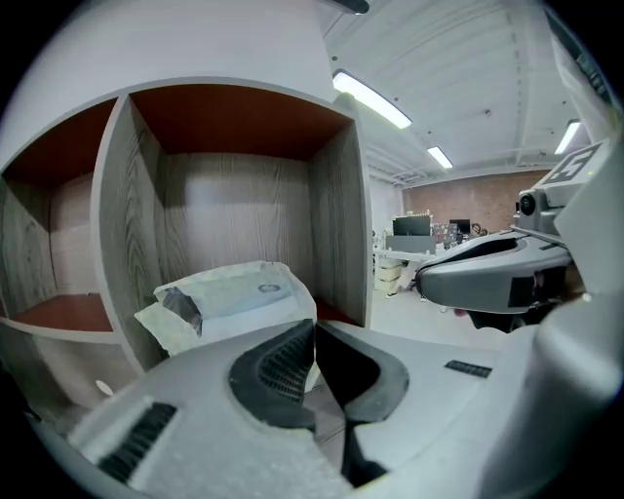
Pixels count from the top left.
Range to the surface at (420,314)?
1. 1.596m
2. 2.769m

1.

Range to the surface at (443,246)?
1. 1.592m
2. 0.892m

1.

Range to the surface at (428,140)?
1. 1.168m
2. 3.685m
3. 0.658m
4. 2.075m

4.

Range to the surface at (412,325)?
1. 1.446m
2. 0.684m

1.

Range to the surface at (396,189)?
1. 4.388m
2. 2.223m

1.

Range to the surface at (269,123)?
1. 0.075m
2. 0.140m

2.

